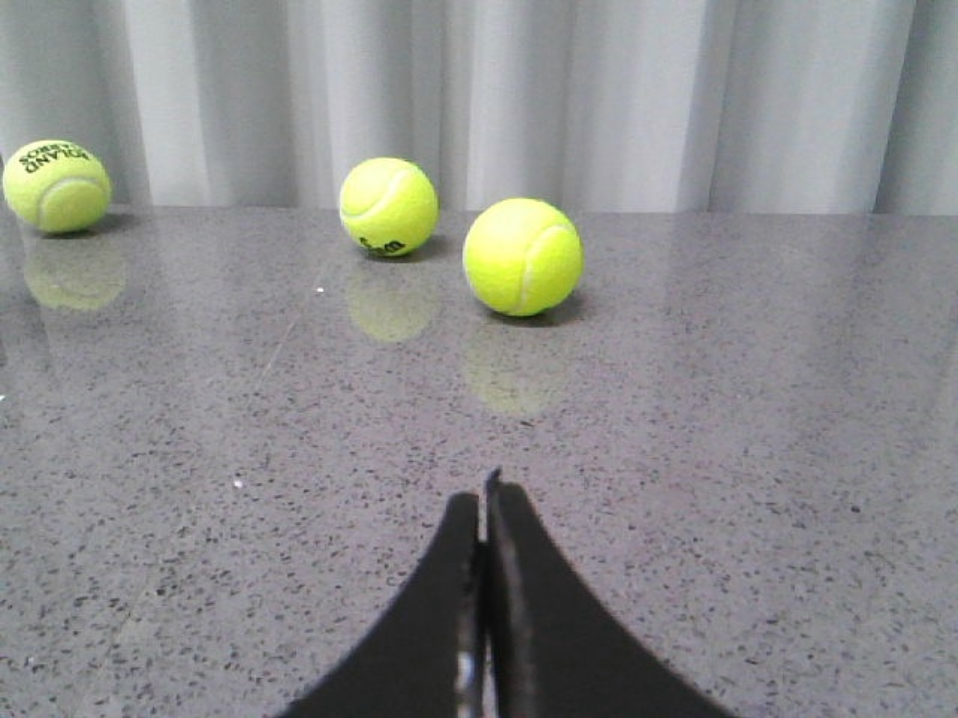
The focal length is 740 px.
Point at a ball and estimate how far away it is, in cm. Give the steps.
Pixel: (57, 187)
Opposite edges: (57, 139), (57, 232)
Apparent size = 232 - 139 = 93 px
Actual size ≈ 6.5 cm
Distance from the camera = focal length · actual size / apparent size = 740 · 6.5 / 93 = 51.7 cm
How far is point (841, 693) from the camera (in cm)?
19.3
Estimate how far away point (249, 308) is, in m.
0.42
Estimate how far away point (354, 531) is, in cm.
24.8
